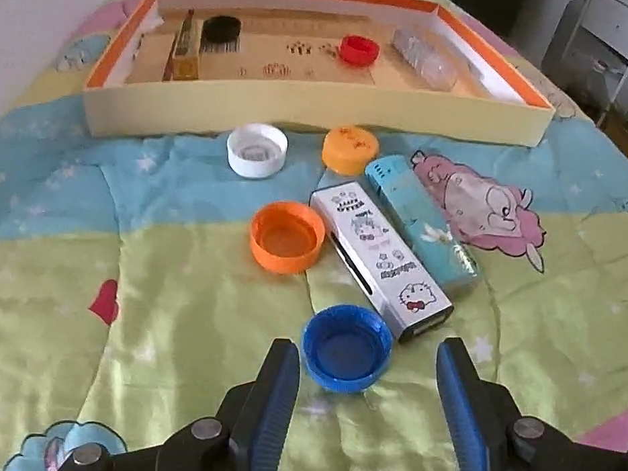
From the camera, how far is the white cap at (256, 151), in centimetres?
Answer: 20.4 cm
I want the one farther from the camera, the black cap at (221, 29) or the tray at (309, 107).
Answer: the black cap
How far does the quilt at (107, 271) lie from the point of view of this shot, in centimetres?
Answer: 14.1 cm
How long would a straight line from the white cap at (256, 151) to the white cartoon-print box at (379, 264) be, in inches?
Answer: 3.7 in
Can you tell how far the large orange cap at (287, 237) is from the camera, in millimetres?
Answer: 170 mm
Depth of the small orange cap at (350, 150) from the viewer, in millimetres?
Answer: 207 mm
